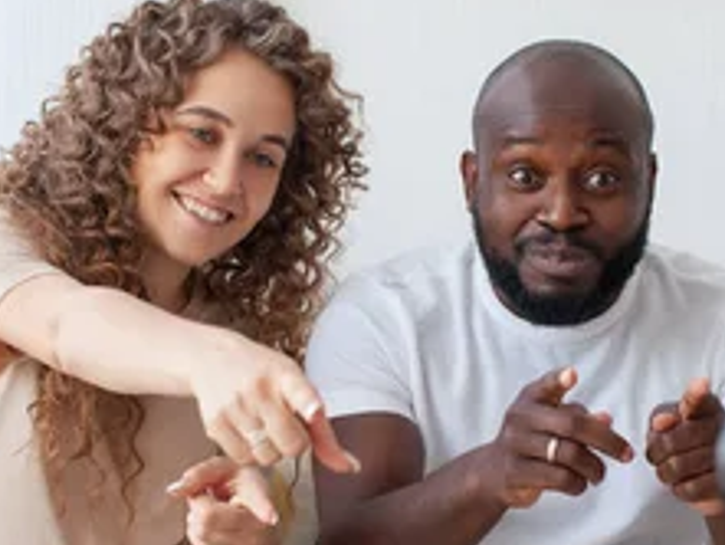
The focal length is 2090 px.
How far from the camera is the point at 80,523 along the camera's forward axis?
1826mm

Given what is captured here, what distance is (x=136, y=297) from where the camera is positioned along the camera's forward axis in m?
1.80

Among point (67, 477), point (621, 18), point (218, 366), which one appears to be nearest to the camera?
point (218, 366)

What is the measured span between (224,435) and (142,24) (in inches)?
25.7

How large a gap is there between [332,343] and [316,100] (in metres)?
0.23

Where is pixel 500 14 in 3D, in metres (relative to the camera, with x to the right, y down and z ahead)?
(0.18, -0.34, 2.76)

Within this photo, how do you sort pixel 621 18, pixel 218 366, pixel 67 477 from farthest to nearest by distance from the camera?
pixel 621 18
pixel 67 477
pixel 218 366

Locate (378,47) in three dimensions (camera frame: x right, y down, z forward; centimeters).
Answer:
(2, -30, 283)

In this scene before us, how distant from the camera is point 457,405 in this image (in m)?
1.98

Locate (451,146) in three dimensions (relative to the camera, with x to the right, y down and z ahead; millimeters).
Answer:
(118, -167, 2795)

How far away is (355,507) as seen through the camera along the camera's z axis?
187 cm

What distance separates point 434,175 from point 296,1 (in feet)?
1.04

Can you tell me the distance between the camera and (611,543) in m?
1.92

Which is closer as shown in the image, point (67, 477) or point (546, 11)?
point (67, 477)

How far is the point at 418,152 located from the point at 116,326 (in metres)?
1.25

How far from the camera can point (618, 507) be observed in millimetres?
1926

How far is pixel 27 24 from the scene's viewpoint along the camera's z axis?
2.95m

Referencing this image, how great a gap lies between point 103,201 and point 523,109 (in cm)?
40

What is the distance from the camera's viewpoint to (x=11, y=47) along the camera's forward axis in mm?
2960

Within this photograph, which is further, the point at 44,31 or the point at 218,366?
the point at 44,31

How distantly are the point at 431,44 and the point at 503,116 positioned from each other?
32.2 inches

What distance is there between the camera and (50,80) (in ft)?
9.62
